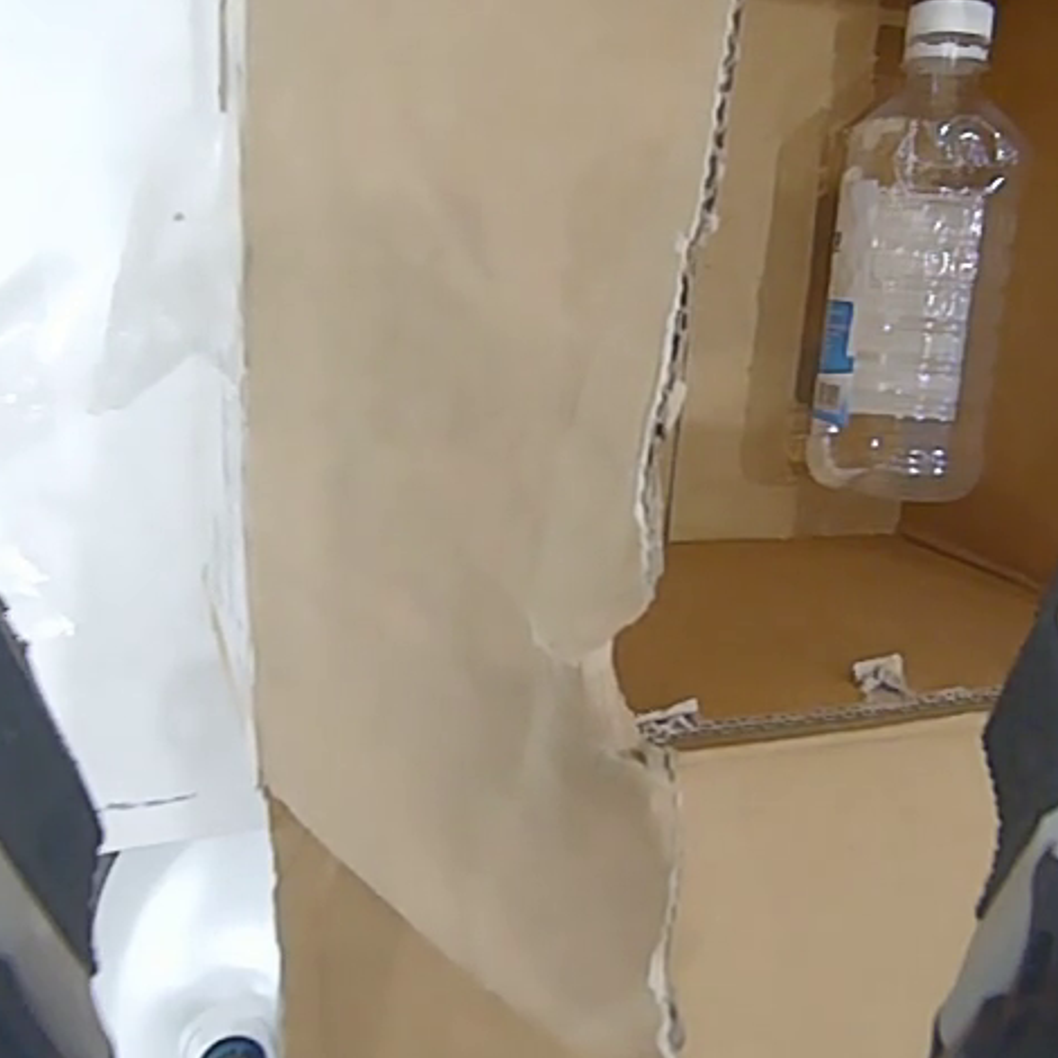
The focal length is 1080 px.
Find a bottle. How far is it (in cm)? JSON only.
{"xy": [903, 262], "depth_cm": 39.2}
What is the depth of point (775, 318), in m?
0.435
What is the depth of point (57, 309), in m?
0.350
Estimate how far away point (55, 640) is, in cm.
37.5
